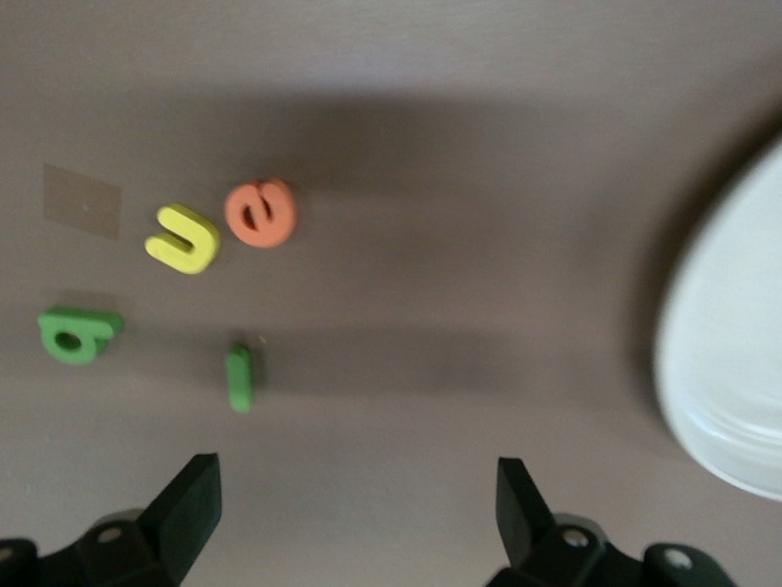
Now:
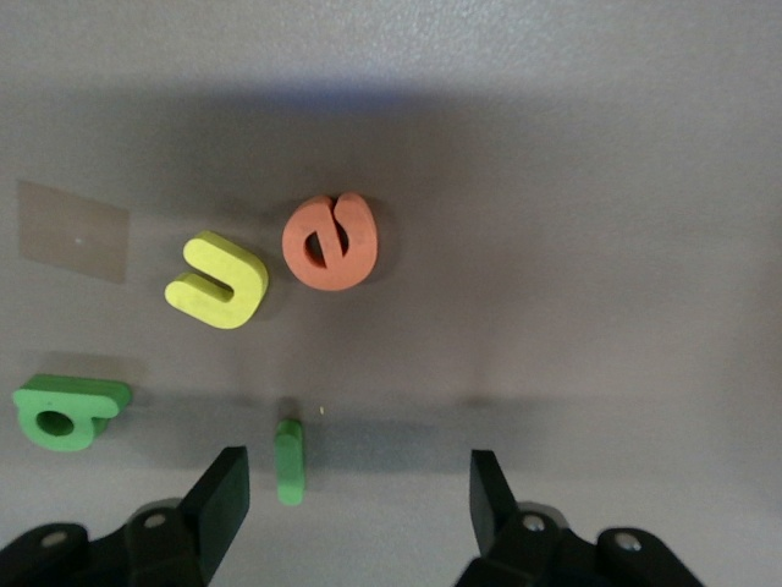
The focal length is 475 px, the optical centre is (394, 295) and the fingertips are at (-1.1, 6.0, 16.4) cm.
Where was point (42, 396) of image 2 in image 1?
[58, 321]
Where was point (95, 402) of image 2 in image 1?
[97, 327]
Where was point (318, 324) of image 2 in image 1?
[256, 272]
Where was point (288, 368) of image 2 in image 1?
[236, 304]
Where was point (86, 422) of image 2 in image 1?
[90, 342]
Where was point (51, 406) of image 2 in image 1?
[65, 329]
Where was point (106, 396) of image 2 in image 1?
[105, 323]
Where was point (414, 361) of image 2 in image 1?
[329, 301]
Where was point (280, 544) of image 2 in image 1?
[234, 447]
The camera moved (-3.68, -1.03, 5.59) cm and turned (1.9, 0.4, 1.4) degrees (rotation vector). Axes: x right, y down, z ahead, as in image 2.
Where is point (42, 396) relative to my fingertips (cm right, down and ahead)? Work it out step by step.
In image 1: (58, 321)
Lens distortion: small
With the camera's turn undone = (58, 321) rotated by (-1.9, -0.4, -1.4) degrees = (53, 345)
Shift in y = 345 − 396 = -51 px
Pixels from centre = 345 − 295 = 50 px
Depth = (focal length × move down − pixels from centre × move ahead) ÷ shift = (475 × (-1.03) − 50 × 5.59) ÷ (-51) = (-489.25 − 279.5) ÷ (-51) = -768.75 ÷ (-51) = 15.1 cm
Right of the camera ≈ -11.4 cm
Down from the camera ≈ 3.3 cm
Offset = (right, down, depth) − fingertips = (-11.4, 3.3, 15.1) − (-1.1, 6.0, 16.4) = (-10.3, -2.7, -1.3) cm
Between the fingers? no
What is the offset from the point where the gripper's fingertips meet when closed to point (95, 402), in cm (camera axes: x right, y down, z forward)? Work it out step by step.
In image 1: (97, 327)
Lens distortion: small
With the camera's turn undone = (97, 327) rotated by (-1.9, -0.4, -1.4) degrees = (93, 350)
Shift in y = 350 − 402 = -52 px
Pixels from centre = 350 − 295 = 55 px
Depth = (focal length × move down − pixels from centre × move ahead) ÷ shift = (475 × (-1.03) − 55 × 5.59) ÷ (-52) = (-489.25 − 307.45) ÷ (-52) = -796.7 ÷ (-52) = 15.3 cm
Right of the camera = (x − centre x) × depth ÷ focal length = (95 − 394) × 15.3 ÷ 475 = -9.6 cm
Down from the camera = (y − centre y) × depth ÷ focal length = (402 − 295) × 15.3 ÷ 475 = 3.4 cm
Offset = (right, down, depth) − fingertips = (-9.6, 3.4, 15.3) − (-1.1, 6.0, 16.4) = (-8.5, -2.6, -1.1) cm
Between the fingers? no
